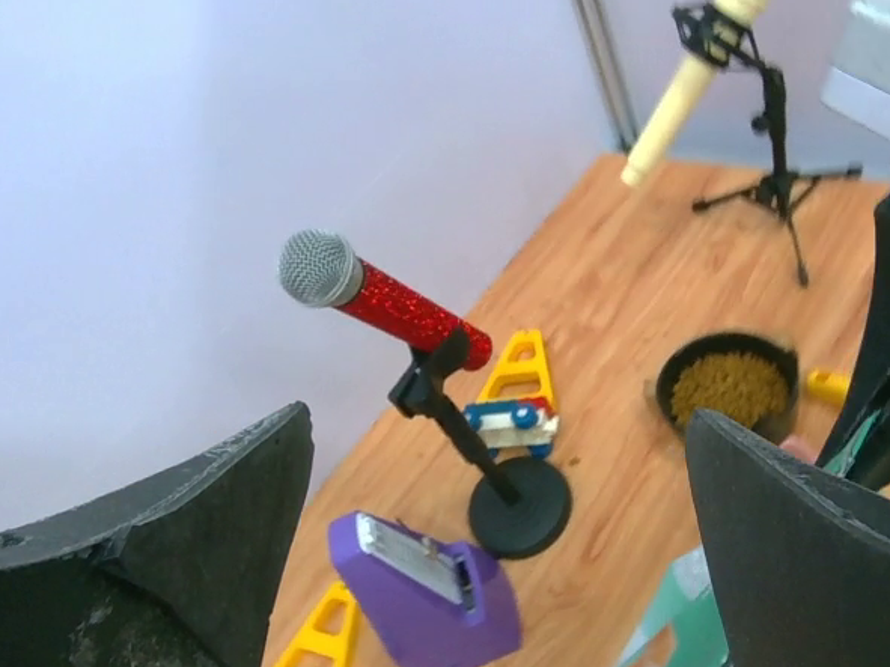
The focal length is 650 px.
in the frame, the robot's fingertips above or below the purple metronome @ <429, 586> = above
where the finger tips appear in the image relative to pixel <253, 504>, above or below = above
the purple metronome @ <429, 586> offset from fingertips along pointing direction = 9.5 cm
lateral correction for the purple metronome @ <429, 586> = left
